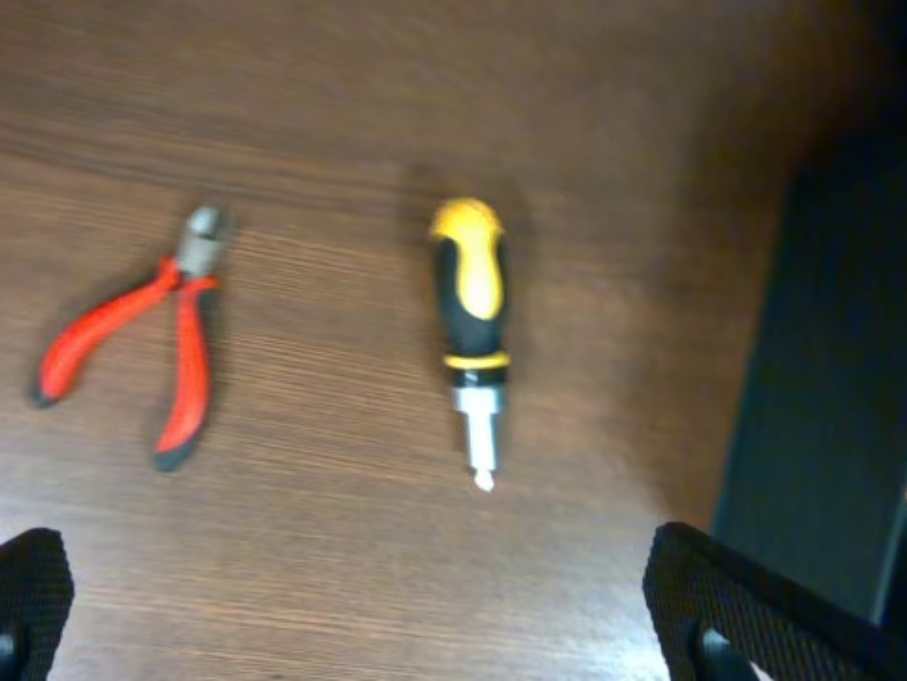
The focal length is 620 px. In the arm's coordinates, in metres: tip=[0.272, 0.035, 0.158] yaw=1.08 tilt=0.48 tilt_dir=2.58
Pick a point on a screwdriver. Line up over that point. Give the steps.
Screwdriver: at (467, 229)
Where the gripper would land: (345, 427)
Error right in the image ≈ 0.047 m
Error up in the image ≈ 0.080 m
Image right, in the arm's axes = (cos(yaw), sin(yaw)) = (cos(1.08), sin(1.08)) = (0.471, 0.882)
Image up, in the arm's axes = (-sin(yaw), cos(yaw)) = (-0.882, 0.471)
Move = error right × image right + error up × image up = 0.047 × (0.471, 0.882) + 0.080 × (-0.882, 0.471) = (-0.048, 0.079) m
New position = tip + move = (0.272, 0.035) + (-0.048, 0.079) = (0.224, 0.114) m
Distance to move = √((-0.048)² + 0.079²) = 0.092 m
Already lined up (within 0.02 m)? 0.092 ≥ 0.02, so no
